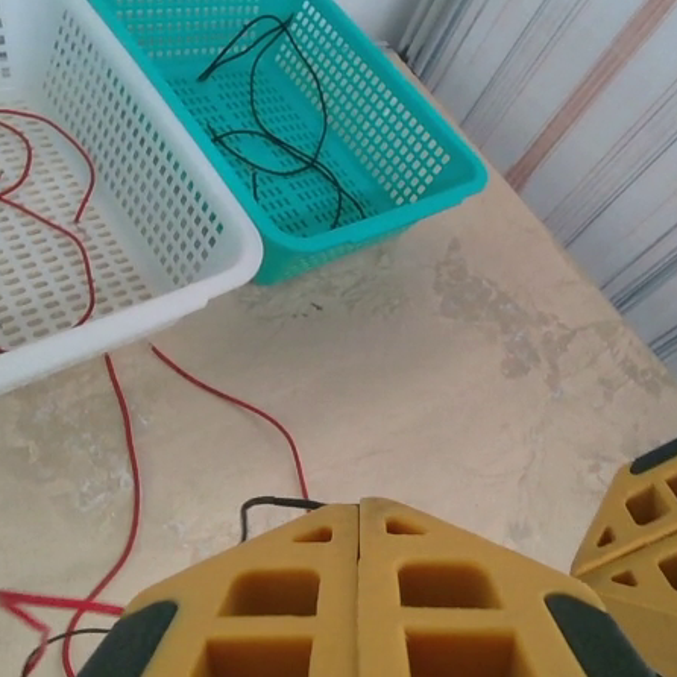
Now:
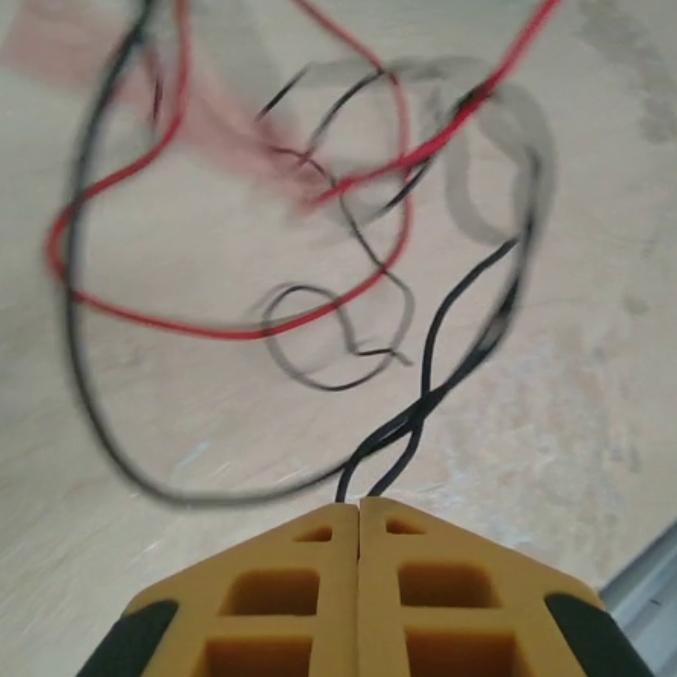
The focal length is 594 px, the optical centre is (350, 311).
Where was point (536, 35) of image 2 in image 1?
[400, 331]
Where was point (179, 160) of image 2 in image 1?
[141, 553]
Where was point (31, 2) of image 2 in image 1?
[32, 476]
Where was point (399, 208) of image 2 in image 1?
hidden
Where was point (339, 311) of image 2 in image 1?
hidden
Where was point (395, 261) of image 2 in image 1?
hidden
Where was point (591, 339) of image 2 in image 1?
hidden
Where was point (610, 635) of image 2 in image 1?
on the gripper
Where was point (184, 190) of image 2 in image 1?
[146, 575]
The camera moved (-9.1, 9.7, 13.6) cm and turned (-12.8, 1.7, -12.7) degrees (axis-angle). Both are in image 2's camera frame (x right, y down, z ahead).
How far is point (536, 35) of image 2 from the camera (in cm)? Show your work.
Same point in image 1: (400, 331)
Lens distortion: small
Corrected for the turn = (400, 331) rotated by (12.8, -1.7, 12.7) degrees = (392, 207)
Parallax in y = 207 - 35 = 172 px
Pixels from centre = 207 - 311 = -104 px
Depth = (focal length · move down - pixels from centre · move ahead) / parallax = (594 · 9.7 - (-104) · 13.6) / 172 = (5761.8 - (-1414.4)) / 172 = 7176.2 / 172 = 41.7 cm
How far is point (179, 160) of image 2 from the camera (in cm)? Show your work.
Same point in image 1: (141, 553)
Lens distortion: small
Corrected for the turn = (141, 553) rotated by (12.8, -1.7, 12.7) degrees = (101, 362)
Parallax in y = 362 - 160 = 202 px
Pixels from centre = 362 - 311 = 51 px
Depth = (focal length · move down - pixels from centre · move ahead) / parallax = (594 · 9.7 - 51 · 13.6) / 202 = (5761.8 - 693.6) / 202 = 5068.2 / 202 = 25.1 cm
